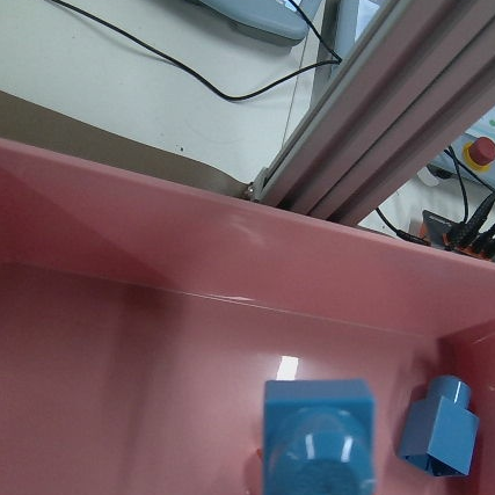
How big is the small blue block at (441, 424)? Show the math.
True size ≈ 6.3 cm
Opposite edges: (431, 473), (452, 376)
Size in the image = √((452 − 431)² + (473 − 376)²) = 99 px
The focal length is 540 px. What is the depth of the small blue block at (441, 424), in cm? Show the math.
Distance = focal length × true size / size in the image = 540 × 6.3 / 99 = 34.4 cm
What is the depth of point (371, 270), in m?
0.29
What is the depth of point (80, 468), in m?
0.27
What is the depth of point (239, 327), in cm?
32.7
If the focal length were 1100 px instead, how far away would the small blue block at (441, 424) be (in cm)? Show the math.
Distance = focal length × true size / size in the image = 1100 × 6.3 / 99 = 70.0 cm
